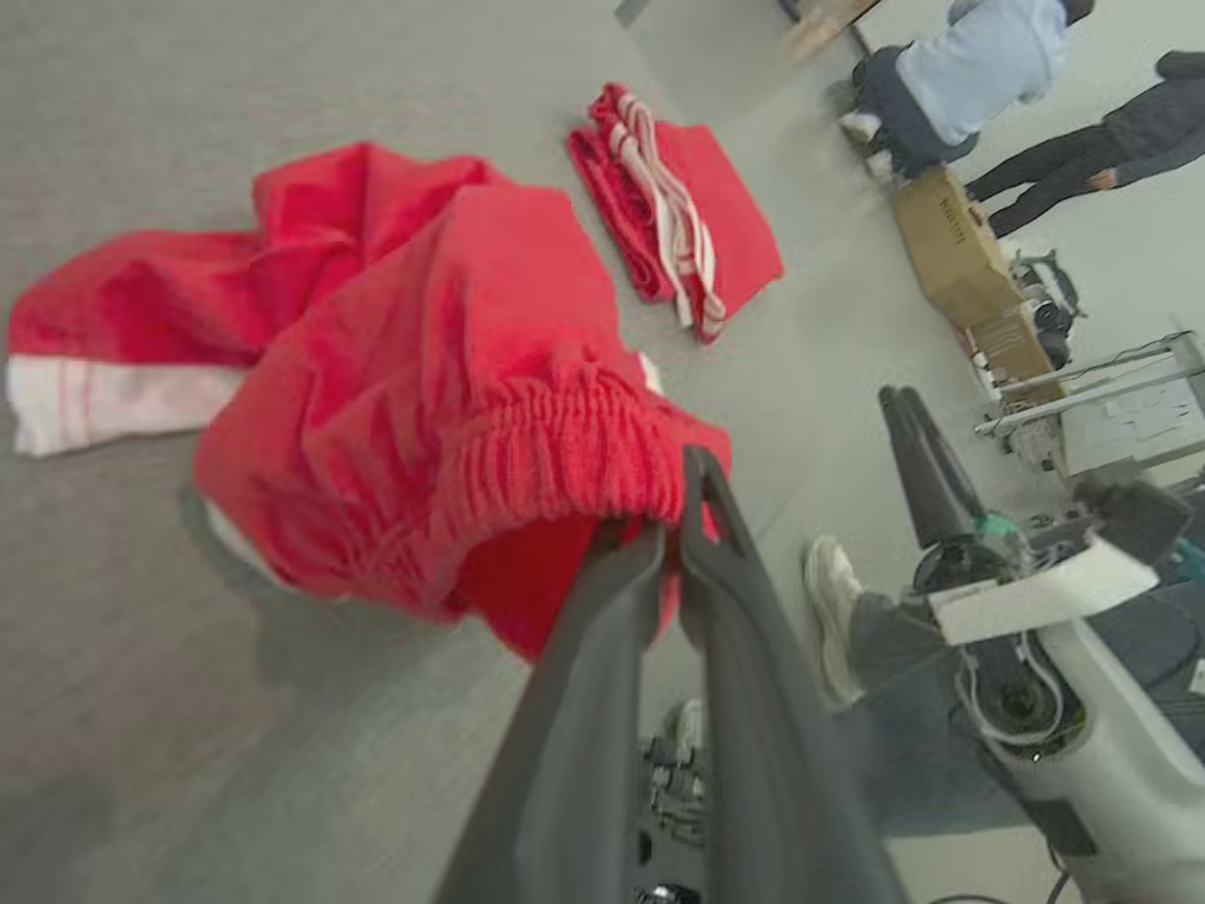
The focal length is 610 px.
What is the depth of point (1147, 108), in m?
2.315
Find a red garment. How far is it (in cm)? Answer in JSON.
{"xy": [670, 196], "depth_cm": 40.1}
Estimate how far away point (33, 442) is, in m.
0.154
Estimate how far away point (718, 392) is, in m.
0.426
